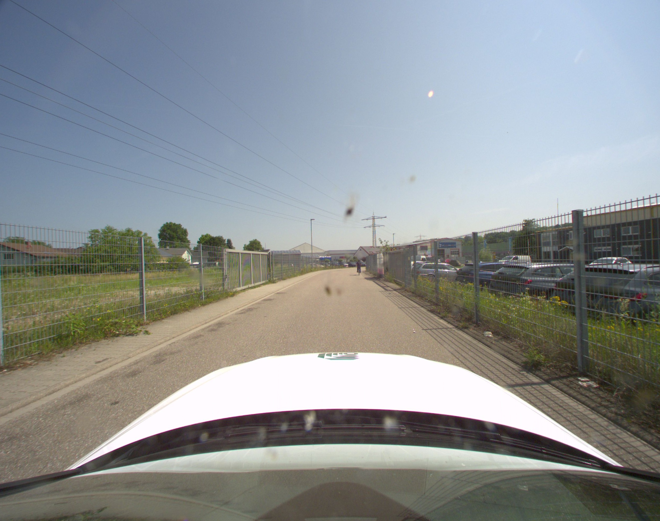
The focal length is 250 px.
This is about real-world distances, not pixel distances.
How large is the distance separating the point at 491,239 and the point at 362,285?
10179mm

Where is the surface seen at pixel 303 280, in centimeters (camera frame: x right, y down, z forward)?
(-244, 165, 1916)

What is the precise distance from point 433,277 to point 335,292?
460 cm

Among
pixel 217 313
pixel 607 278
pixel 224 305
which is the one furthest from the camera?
pixel 224 305

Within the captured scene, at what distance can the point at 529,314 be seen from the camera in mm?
4521

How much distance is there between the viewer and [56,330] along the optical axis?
182 inches

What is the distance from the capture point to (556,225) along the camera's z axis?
136 inches

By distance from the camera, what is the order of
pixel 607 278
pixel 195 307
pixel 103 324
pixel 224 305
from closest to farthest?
pixel 607 278 < pixel 103 324 < pixel 195 307 < pixel 224 305

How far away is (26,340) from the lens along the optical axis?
3.98 m

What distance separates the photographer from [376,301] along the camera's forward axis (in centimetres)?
897

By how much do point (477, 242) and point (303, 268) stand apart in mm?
24979

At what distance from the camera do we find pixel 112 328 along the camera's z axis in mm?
4997

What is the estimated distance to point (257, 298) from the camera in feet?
32.1

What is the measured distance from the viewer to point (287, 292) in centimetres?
1203

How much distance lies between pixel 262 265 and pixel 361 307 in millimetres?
9781

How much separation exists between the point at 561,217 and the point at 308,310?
19.8ft

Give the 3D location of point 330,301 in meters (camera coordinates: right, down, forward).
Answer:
(-0.14, 1.53, 9.08)

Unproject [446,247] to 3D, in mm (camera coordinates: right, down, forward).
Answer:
(3303, -322, 7306)

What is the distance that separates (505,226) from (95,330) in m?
8.04

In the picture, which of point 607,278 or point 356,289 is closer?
point 607,278

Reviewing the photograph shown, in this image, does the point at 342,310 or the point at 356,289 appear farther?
the point at 356,289

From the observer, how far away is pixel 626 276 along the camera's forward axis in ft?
8.63
